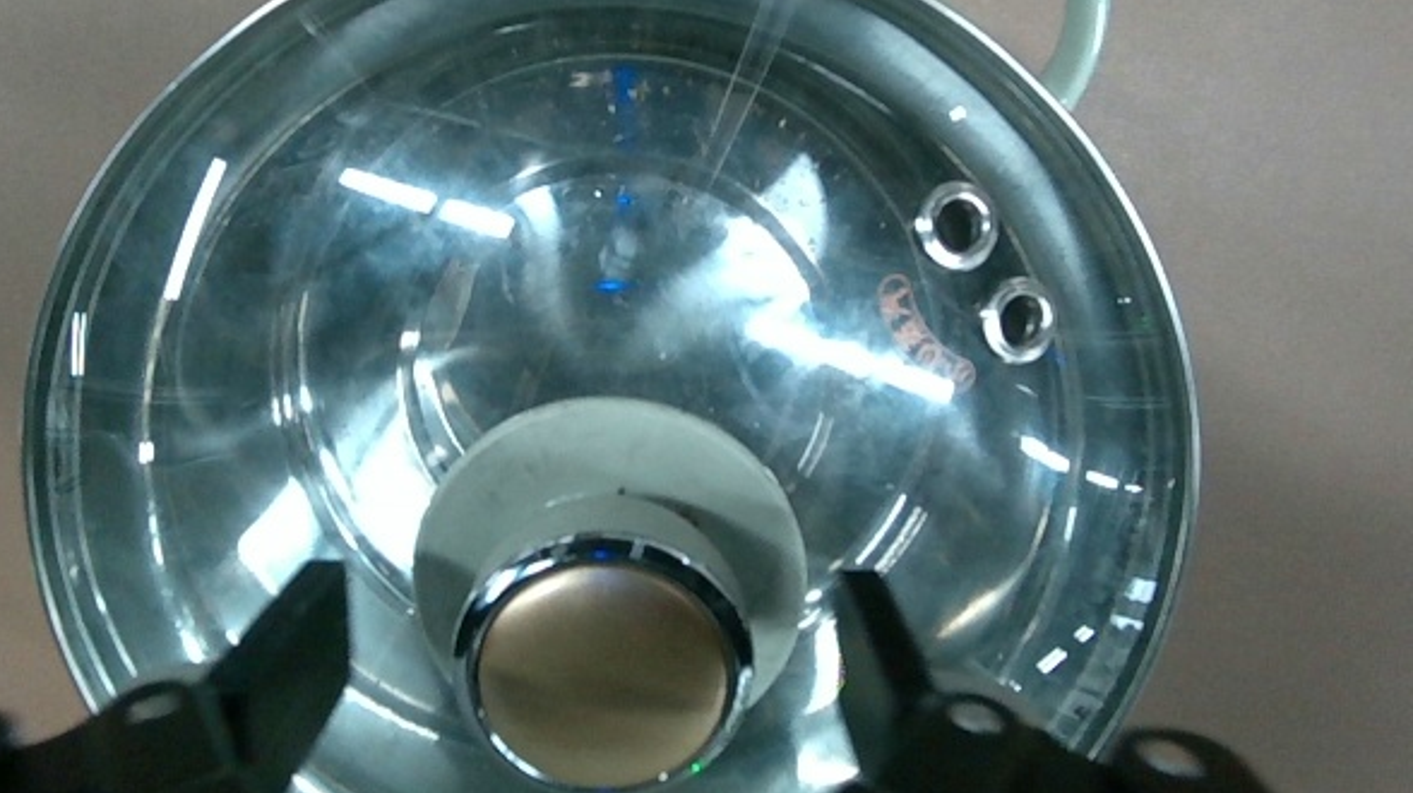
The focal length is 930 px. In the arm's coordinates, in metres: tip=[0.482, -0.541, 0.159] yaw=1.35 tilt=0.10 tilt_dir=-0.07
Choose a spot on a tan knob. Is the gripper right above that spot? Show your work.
Tan knob: pixel (609, 662)
Where the gripper would land: (593, 626)
Error right in the picture ≈ 0.003 m
Error up in the picture ≈ 0.012 m (measured parallel to the ground, though from here the point appears below the landing spot)
Picture right, in the arm's axes = (cos(yaw), sin(yaw)) = (cos(1.35), sin(1.35)) = (0.219, 0.976)
Picture up, in the arm's axes = (-sin(yaw), cos(yaw)) = (-0.976, 0.219)
Move = error right × picture right + error up × picture up = 0.003 × (0.219, 0.976) + 0.012 × (-0.976, 0.219) = (-0.011, 0.006) m
Target = tip + move = (0.482, -0.541) + (-0.011, 0.006) = (0.471, -0.535) m
Distance to move = √((-0.011)² + 0.006²) = 0.013 m
Lined up (within 0.02 m)? 0.013 < 0.02, so yes
